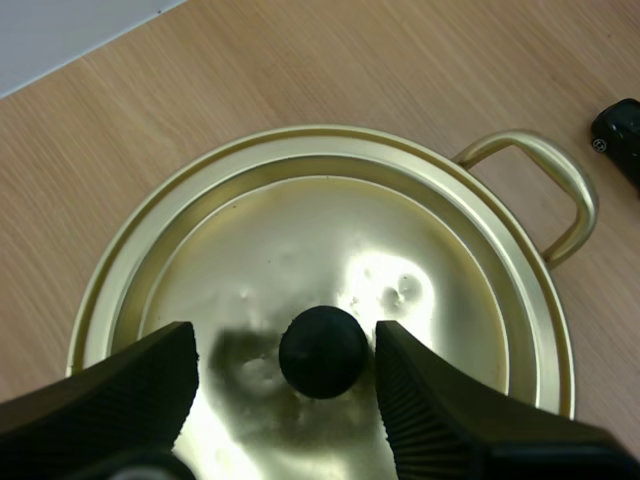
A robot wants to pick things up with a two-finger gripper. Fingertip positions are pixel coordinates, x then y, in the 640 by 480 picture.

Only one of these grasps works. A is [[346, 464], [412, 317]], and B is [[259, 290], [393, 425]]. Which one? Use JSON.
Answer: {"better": "B", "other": "slips"}

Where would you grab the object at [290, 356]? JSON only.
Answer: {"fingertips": [[281, 419], [363, 286]]}

